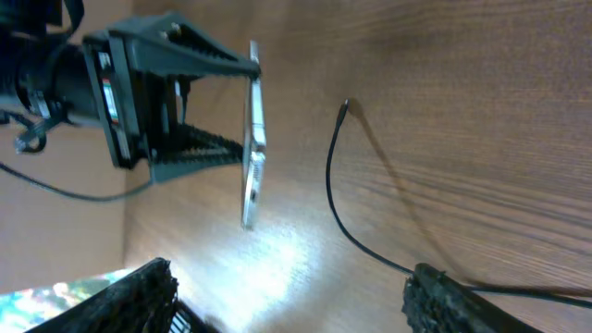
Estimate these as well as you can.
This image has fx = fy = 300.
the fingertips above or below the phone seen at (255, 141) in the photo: Below.
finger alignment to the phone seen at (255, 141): 0.8 inches to the left; 0.7 inches up.
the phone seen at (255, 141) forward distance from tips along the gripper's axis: 2.8 inches.
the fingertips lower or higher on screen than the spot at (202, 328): Higher.
